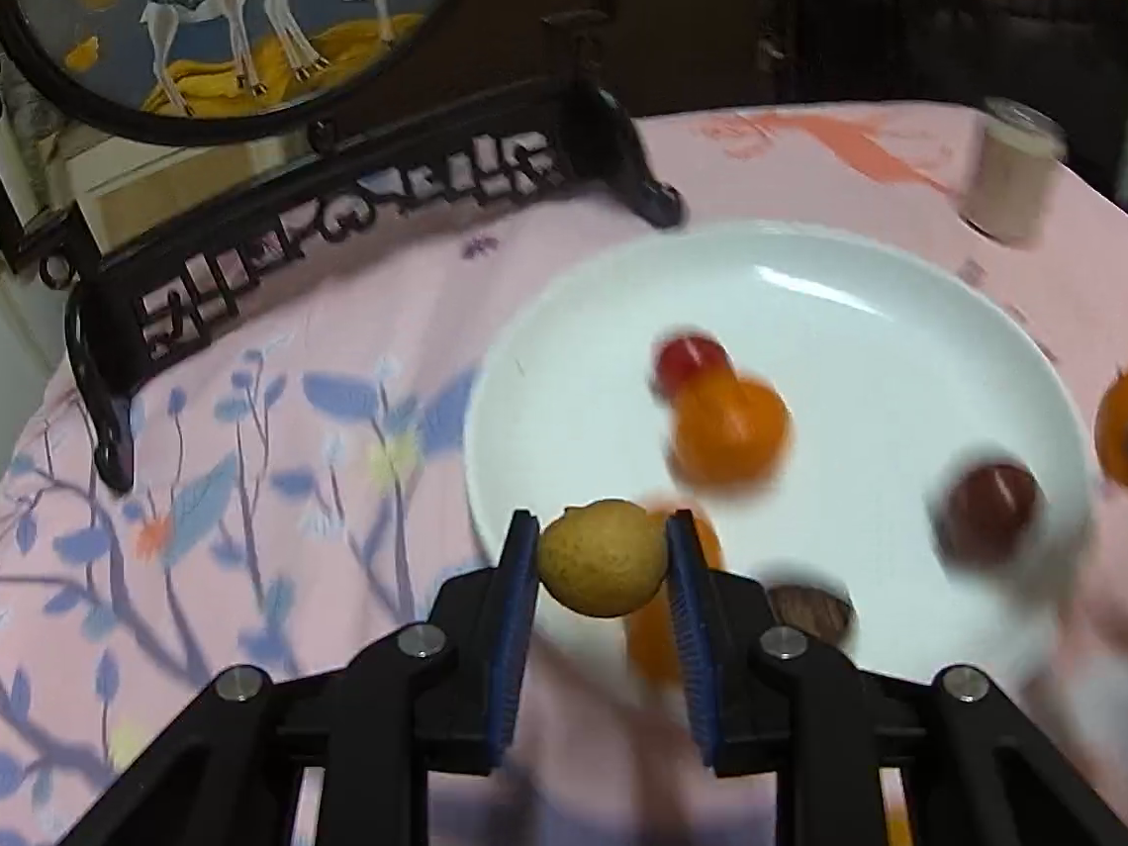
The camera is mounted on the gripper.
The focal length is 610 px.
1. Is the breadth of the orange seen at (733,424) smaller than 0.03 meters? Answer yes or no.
no
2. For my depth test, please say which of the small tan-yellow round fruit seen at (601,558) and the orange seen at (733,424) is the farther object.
The orange lies farther out.
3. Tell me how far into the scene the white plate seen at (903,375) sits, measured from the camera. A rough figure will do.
Approximately 26 centimeters.
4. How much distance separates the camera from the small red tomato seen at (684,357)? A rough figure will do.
25 centimeters, roughly.
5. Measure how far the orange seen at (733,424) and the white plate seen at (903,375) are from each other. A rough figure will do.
approx 11 centimeters
